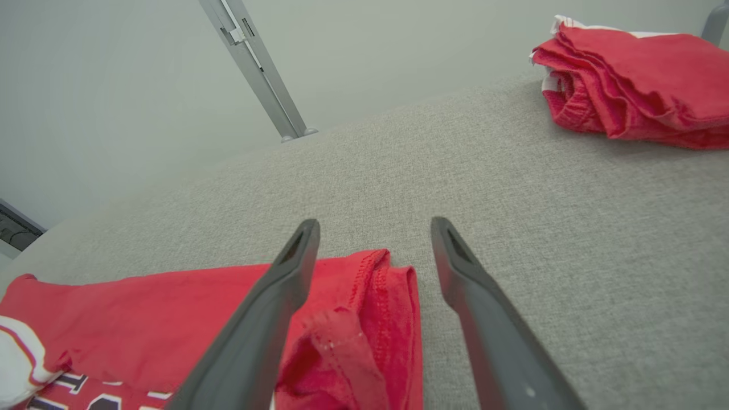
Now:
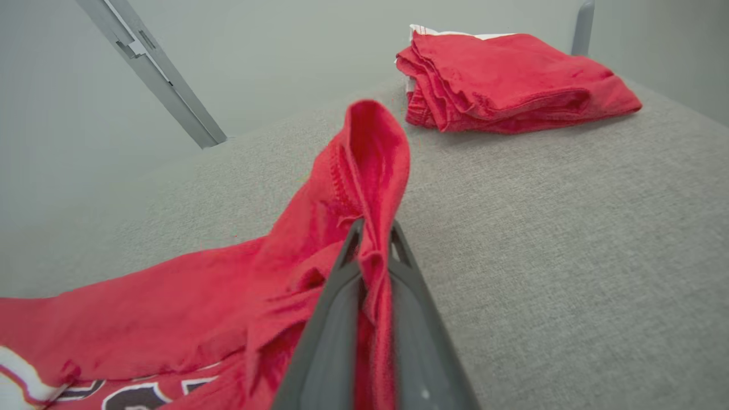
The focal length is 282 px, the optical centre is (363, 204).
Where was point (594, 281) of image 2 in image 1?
out of view
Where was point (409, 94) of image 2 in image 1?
[549, 93]
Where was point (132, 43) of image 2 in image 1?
[233, 30]
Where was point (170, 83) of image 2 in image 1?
[261, 69]
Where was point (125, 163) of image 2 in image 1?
[212, 144]
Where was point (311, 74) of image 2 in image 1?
[398, 70]
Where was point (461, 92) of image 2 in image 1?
[655, 93]
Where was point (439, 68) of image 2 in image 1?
[611, 64]
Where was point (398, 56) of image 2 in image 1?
[539, 49]
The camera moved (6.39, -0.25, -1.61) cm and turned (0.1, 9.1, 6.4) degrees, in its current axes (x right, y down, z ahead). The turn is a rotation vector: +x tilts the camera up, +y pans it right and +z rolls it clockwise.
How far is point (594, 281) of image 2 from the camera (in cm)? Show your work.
Match in image 1: out of view, so can't triangulate
Depth by eye ≈ 13.1 cm
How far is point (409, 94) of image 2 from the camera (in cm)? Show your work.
Match in image 1: (549, 93)
Lens distortion: small
Without the rotation = (549, 93) rotated by (-0.1, -9.1, -6.4) degrees = (478, 86)
Disparity in x = 478 − 409 = 69 px
Pixels from centre = 478 − 363 = 115 px
Depth = (focal length × move right − pixels from centre × move ahead) ÷ disparity = (282 × 6.39 − 115 × (-1.61)) ÷ 69 = (1801.98 − (-185.15)) ÷ 69 = 1987.13 ÷ 69 = 28.8 cm
